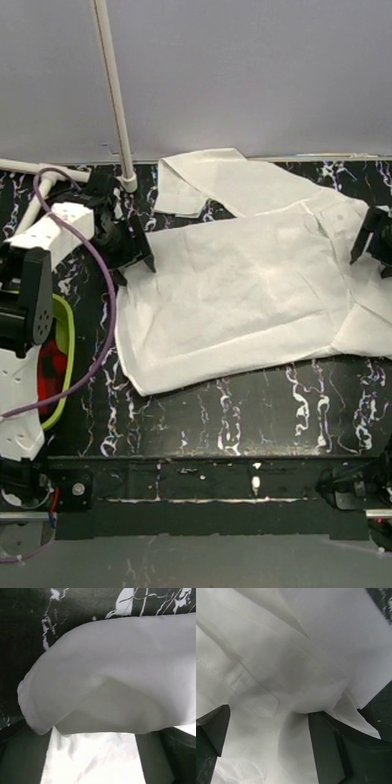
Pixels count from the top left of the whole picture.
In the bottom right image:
- Lateral shift needed to align the end effector with the shirt at 225,649?
- left 32 mm
- What's the remaining forward stroke to the shirt at 225,649?
- 29 mm
